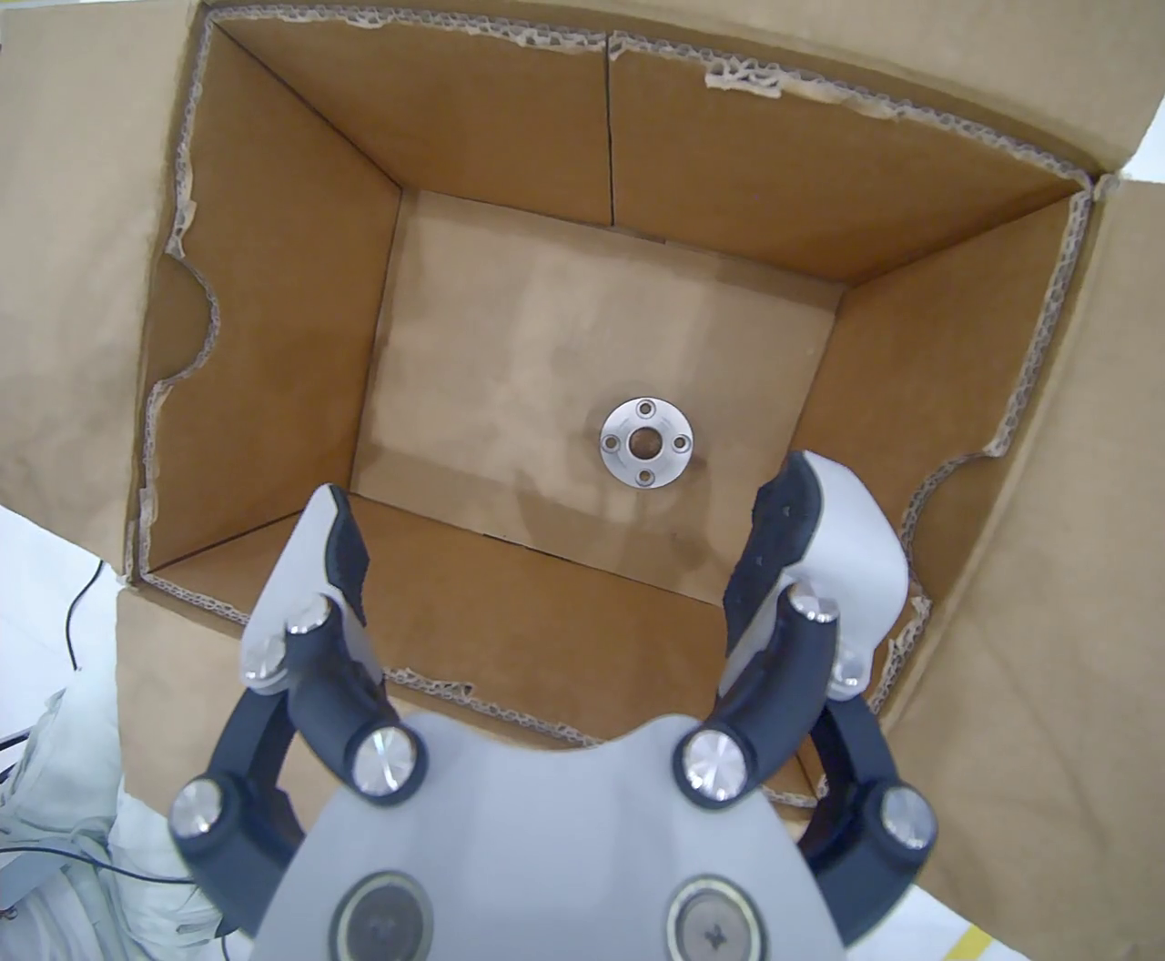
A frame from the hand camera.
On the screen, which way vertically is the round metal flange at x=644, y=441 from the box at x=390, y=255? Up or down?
Down.
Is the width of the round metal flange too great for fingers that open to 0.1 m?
No.
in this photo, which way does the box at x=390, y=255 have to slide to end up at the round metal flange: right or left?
Right.
